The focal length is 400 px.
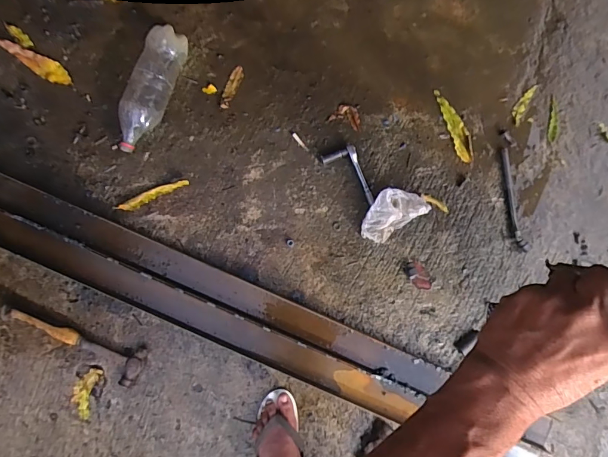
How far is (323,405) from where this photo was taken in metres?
0.901

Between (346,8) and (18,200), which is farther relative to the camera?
(346,8)

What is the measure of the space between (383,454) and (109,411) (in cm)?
84.0

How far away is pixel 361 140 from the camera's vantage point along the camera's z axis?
94.7 cm

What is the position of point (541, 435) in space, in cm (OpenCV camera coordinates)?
(54.1, 47.2, 90.1)

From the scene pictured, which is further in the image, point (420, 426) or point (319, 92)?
point (319, 92)

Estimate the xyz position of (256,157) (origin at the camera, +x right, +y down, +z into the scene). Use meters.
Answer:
(-0.111, -0.167, 0.922)

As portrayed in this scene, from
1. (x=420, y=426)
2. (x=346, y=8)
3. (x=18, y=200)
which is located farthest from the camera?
(x=346, y=8)

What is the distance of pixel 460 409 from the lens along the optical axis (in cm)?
27.2

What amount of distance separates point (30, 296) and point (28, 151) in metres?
0.318

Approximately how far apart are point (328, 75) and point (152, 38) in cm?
40.3

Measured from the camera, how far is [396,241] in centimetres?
93.6

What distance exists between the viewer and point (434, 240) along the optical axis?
3.104ft

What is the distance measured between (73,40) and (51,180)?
1.050ft

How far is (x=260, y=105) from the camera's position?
36.67 inches

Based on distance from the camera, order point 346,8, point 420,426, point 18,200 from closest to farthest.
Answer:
point 420,426, point 18,200, point 346,8

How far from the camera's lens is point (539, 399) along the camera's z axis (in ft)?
0.902

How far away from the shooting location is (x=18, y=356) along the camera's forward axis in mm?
875

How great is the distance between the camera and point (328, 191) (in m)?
0.934

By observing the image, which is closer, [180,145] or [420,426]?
[420,426]

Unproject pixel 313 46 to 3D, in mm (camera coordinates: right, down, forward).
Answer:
(22, -439, 954)

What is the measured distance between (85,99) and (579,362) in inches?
39.38

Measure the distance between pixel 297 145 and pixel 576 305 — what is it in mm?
737
